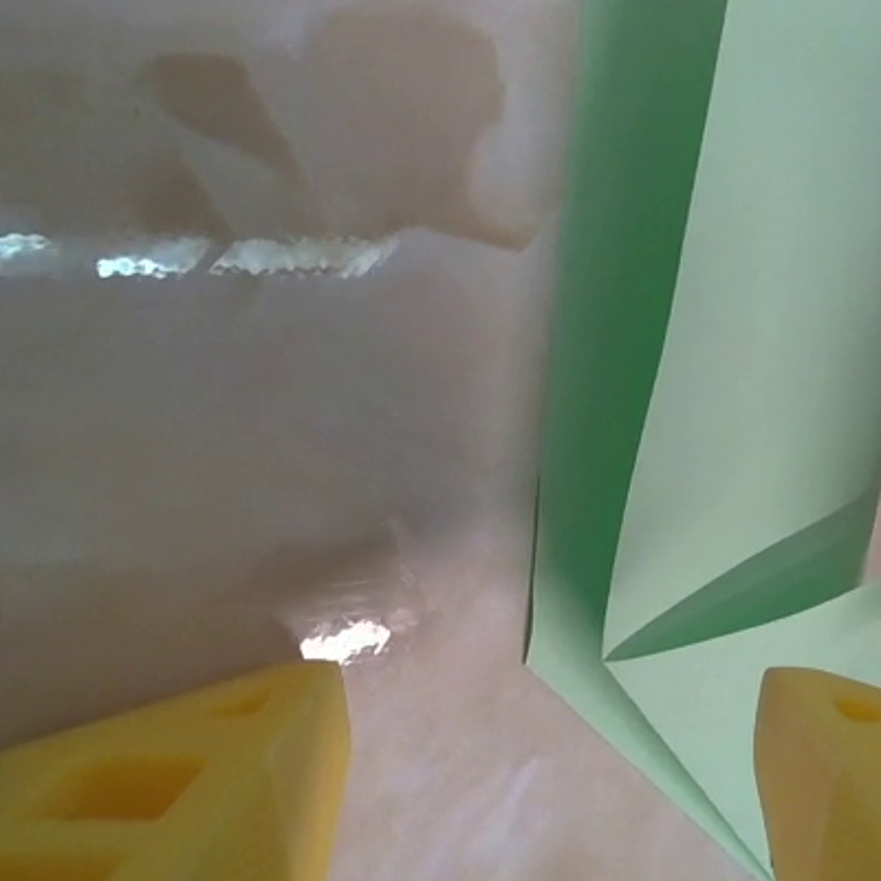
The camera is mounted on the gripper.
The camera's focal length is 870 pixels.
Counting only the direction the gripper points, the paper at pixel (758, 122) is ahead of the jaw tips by 70 millimeters.
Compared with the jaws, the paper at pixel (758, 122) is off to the right.
